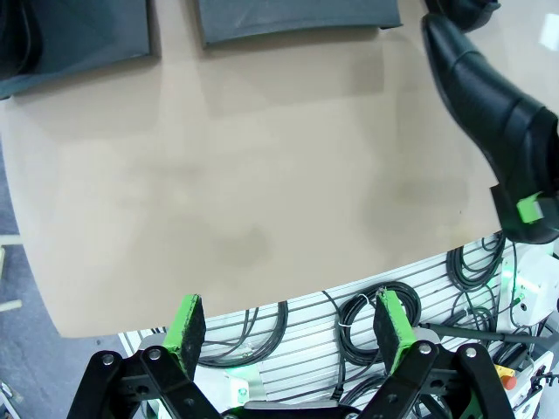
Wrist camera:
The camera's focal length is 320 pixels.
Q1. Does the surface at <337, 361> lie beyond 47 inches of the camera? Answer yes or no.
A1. No

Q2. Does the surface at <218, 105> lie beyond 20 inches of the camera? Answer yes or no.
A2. No

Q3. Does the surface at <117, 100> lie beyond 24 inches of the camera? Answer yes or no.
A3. No

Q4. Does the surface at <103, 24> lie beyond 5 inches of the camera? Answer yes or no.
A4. Yes

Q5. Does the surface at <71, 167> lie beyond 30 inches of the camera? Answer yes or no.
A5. No

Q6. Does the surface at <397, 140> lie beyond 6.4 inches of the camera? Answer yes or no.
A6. Yes

